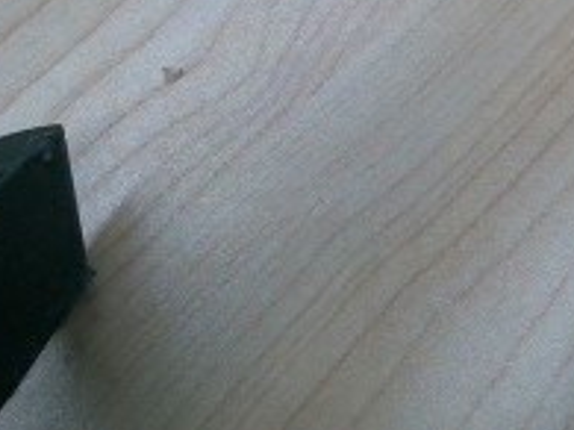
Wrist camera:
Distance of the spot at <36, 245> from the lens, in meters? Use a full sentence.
The distance from the camera to the spot at <36, 245> is 0.076 meters.
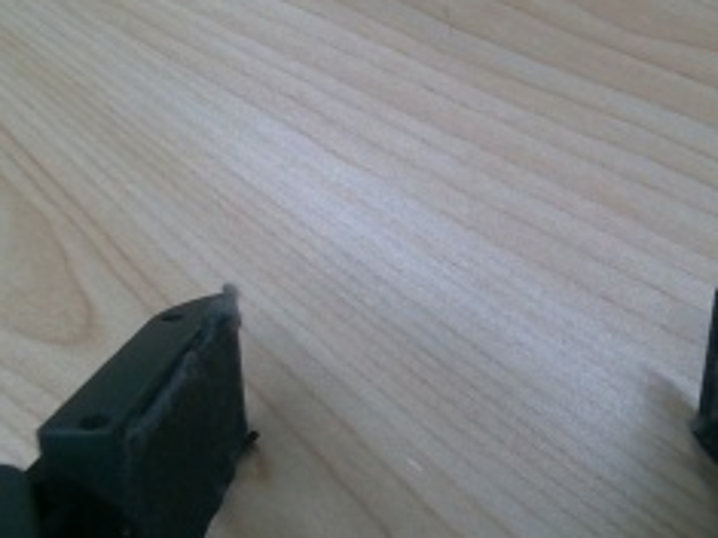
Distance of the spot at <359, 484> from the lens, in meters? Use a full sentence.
The distance from the camera to the spot at <359, 484> is 0.107 meters.
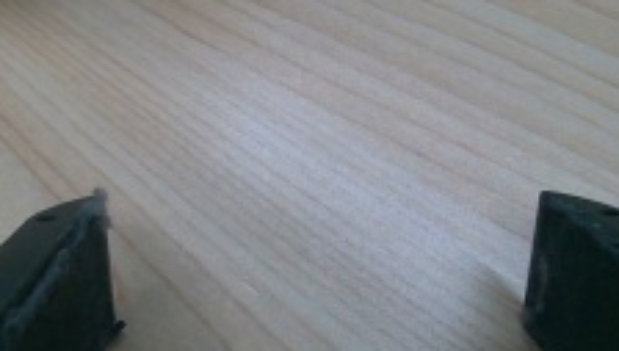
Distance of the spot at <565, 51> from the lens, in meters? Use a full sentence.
The distance from the camera to the spot at <565, 51> is 0.149 meters.
